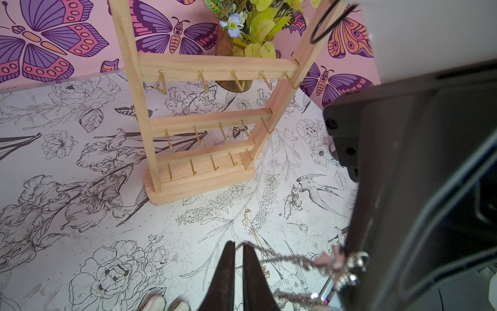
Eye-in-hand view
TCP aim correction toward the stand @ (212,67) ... left 3 cm, up 8 cm
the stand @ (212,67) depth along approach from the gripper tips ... 15 cm
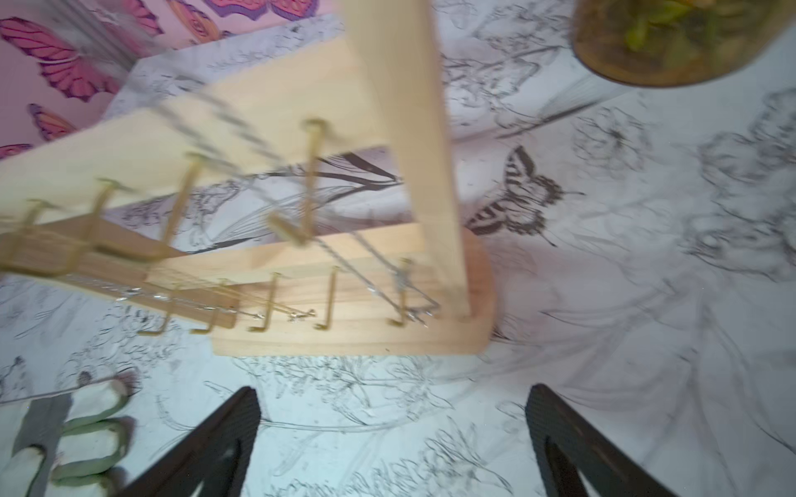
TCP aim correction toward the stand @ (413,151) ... right 0 cm, up 8 cm
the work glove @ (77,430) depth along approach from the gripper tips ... 10 cm
